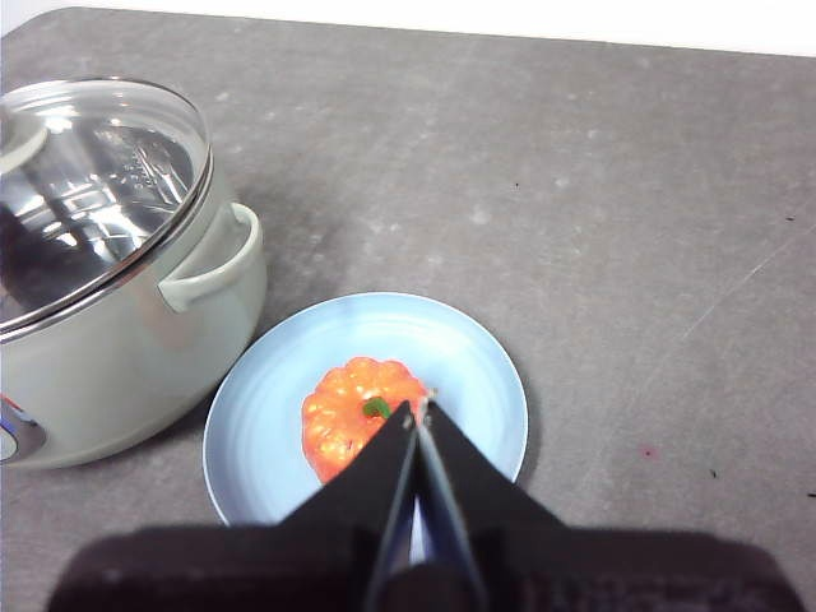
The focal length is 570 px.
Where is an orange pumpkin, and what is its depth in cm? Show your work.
Position in the image: (338, 427)
Opposite edges: (304, 445), (403, 365)
Span in the image = sqrt((403 - 304)**2 + (445 - 365)**2) = 127 px
Physical span ~ 7.3 cm
Distance from the camera = focal length * physical span / span in the image = 570 * 7.3 / 127 = 32.8 cm
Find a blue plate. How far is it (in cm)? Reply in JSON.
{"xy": [259, 474], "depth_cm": 36.1}
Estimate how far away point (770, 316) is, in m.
0.414
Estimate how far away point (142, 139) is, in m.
0.412
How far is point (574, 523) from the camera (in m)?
0.331
